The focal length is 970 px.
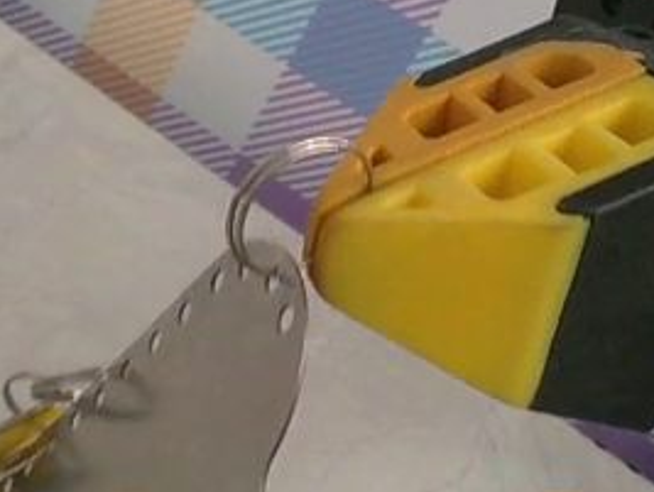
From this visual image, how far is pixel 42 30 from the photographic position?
2.797 ft

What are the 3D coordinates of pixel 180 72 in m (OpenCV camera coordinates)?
(-0.125, -0.149, 0.816)

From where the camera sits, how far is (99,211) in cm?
62.6

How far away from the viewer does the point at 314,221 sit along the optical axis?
14.7 centimetres

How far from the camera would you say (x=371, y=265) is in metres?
0.145

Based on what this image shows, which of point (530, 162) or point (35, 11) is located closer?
point (530, 162)

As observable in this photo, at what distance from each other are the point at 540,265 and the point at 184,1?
703 mm

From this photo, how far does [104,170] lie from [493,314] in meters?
0.558

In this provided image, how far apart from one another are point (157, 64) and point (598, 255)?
72.5 cm

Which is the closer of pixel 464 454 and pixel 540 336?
pixel 540 336

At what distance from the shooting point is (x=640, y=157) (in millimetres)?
143

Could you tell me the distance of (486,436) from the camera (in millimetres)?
632

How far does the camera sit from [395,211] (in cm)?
14.2

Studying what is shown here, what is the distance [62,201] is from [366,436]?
24.1 centimetres

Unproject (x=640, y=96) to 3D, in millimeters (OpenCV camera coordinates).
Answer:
(51, -24, 154)

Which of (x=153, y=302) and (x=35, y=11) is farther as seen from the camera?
(x=35, y=11)

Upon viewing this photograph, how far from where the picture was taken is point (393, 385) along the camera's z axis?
2.062 ft
